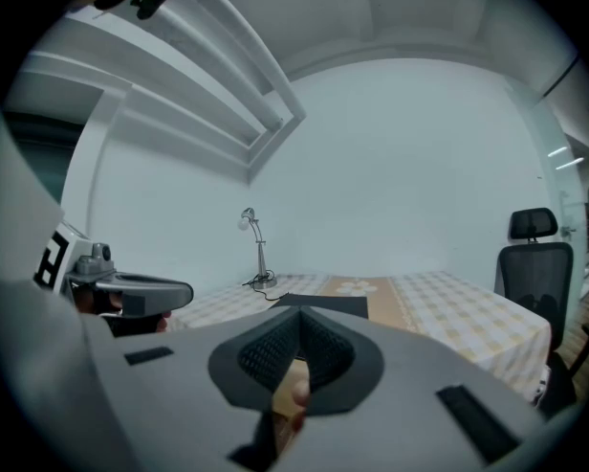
distance camera the box at pixel x=327, y=303
(A) 30.1 cm
(B) 17.8 cm
(C) 10.5 cm
(A) 30.1 cm
Out of the spot at x=289, y=199 and the spot at x=181, y=250, which one is the farther away?
(A) the spot at x=289, y=199
(B) the spot at x=181, y=250
(A) the spot at x=289, y=199
In this image, which is closer: the spot at x=358, y=288 or the spot at x=203, y=152?
(A) the spot at x=203, y=152
(B) the spot at x=358, y=288
(B) the spot at x=358, y=288
How distant is the spot at x=195, y=323 from the spot at x=203, y=152?
(A) 30.0 cm
(B) 52.4 cm
(C) 160.1 cm
(D) 91.6 cm
(D) 91.6 cm
